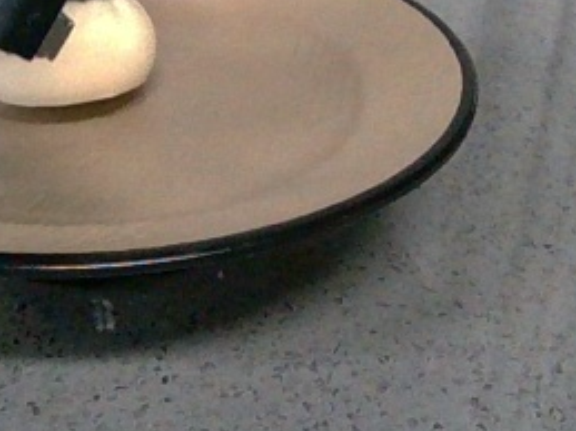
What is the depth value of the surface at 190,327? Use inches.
~9.1 in
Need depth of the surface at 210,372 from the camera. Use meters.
~0.219 m
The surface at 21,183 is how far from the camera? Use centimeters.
~25.1 cm
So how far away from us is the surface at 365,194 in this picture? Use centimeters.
~20.2 cm
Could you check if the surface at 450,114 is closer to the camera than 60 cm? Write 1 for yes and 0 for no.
1
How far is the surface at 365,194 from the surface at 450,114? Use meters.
~0.049 m
